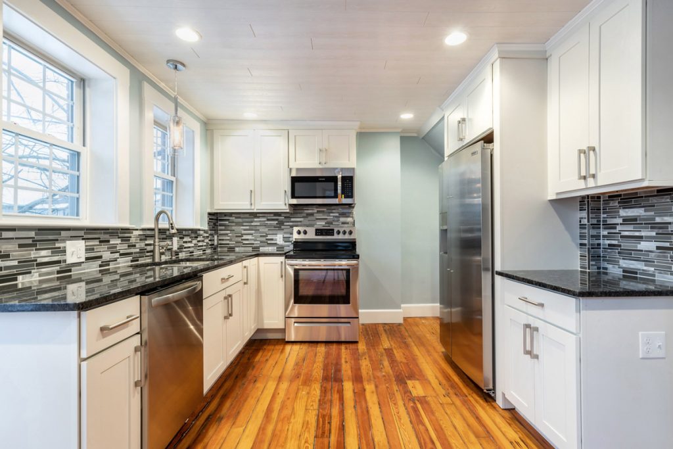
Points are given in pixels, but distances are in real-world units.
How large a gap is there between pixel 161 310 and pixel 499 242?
6.52 ft

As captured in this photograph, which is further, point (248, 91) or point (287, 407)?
point (248, 91)

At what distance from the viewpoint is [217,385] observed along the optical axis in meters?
2.23

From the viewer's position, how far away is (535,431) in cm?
171

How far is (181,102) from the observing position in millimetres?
2834

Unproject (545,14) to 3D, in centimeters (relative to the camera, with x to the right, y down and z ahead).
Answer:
(117, -117, 169)

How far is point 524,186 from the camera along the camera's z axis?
1.97 metres

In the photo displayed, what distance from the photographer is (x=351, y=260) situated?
304 cm

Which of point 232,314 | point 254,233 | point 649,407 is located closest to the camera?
point 649,407

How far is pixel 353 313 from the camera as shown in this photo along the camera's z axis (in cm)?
306

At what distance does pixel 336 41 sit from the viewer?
1.91 m

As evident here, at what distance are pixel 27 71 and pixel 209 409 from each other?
2188mm

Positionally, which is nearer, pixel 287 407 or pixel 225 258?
pixel 287 407

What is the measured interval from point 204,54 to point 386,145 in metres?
2.24

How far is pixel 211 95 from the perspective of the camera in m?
2.71

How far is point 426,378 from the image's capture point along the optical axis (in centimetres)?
235

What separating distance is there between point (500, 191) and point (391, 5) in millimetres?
1276

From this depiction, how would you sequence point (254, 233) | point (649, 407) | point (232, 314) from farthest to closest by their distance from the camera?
point (254, 233)
point (232, 314)
point (649, 407)

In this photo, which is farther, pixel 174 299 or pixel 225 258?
pixel 225 258

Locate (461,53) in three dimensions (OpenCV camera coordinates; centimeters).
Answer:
(85, -117, 206)

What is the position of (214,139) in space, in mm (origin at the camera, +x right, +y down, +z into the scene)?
(-1369, -952, 3389)

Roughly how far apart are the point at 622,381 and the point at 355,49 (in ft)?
7.46

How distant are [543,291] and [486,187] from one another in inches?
29.8
